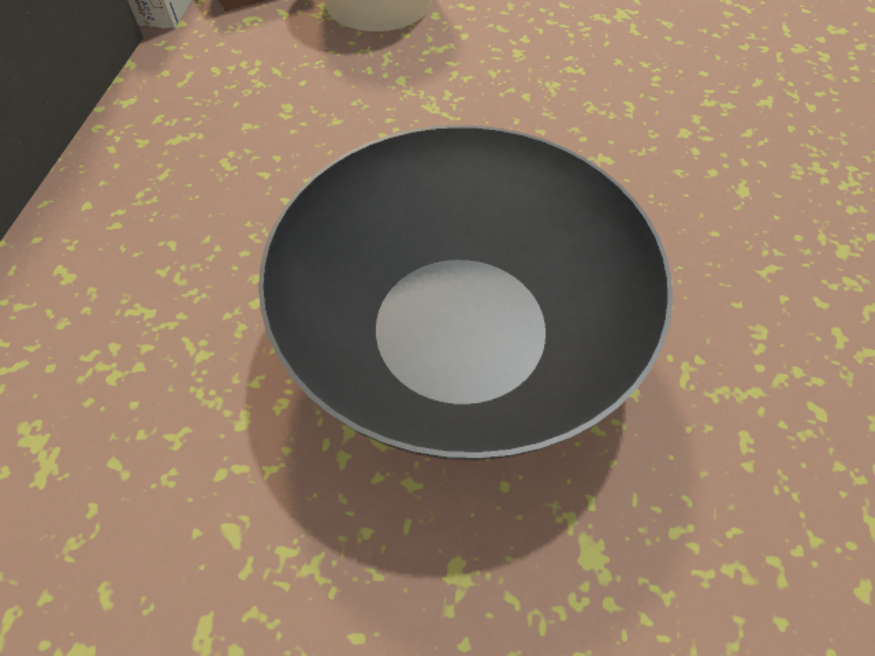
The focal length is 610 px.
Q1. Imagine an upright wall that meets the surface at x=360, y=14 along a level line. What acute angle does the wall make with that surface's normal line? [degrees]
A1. 83°.

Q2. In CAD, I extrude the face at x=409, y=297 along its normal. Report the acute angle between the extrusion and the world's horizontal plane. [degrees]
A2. 90°.

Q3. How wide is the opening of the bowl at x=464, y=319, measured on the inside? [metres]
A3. 0.178 m.

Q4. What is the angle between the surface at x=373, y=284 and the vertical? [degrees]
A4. 52°.

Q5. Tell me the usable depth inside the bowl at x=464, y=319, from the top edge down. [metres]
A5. 0.054 m.

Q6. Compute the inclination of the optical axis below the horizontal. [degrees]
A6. 58°.

